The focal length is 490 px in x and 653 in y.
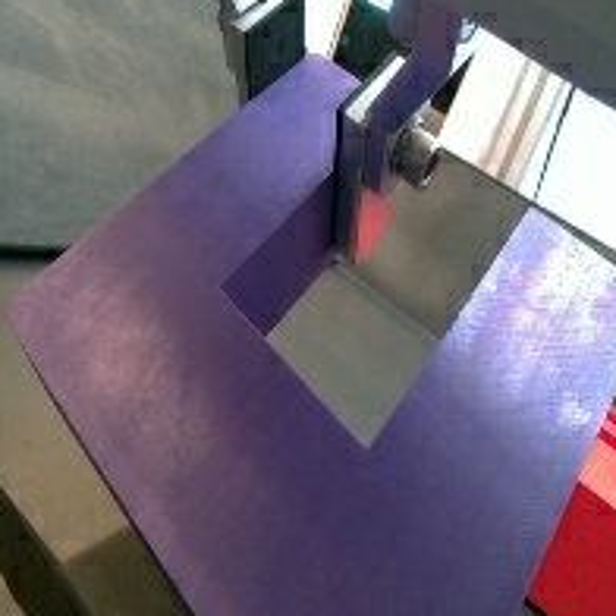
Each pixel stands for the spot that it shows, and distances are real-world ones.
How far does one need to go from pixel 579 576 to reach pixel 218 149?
0.22 metres

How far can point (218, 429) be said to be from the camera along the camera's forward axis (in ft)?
0.29

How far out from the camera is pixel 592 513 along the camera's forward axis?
22.4 cm

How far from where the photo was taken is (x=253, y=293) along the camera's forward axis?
115mm

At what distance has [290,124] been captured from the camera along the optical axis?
12.9cm

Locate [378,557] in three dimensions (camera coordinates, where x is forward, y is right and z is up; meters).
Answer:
(0.080, 0.011, -0.030)

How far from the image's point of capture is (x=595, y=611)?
22.5 cm

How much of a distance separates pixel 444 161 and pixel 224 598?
541 mm

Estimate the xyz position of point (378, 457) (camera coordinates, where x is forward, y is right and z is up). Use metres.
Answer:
(0.088, 0.012, -0.020)

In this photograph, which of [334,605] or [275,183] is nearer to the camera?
[334,605]

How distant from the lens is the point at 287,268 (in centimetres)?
12.3

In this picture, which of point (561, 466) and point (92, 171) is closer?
point (561, 466)

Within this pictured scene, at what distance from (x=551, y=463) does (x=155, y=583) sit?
4.20 inches

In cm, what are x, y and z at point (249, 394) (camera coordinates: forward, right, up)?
(9.3, -1.1, -1.2)

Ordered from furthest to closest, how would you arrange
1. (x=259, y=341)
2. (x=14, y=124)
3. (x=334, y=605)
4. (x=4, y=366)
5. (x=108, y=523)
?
(x=14, y=124)
(x=4, y=366)
(x=108, y=523)
(x=259, y=341)
(x=334, y=605)

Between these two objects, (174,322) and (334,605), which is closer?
(334,605)

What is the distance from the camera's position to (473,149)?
0.61 m

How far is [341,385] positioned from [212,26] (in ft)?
0.95

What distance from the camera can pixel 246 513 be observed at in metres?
0.08

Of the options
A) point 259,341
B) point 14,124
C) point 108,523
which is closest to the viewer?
point 259,341

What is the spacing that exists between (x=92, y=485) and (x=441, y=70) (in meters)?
0.14

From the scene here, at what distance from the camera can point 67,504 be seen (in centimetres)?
15.3

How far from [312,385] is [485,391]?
0.22 m
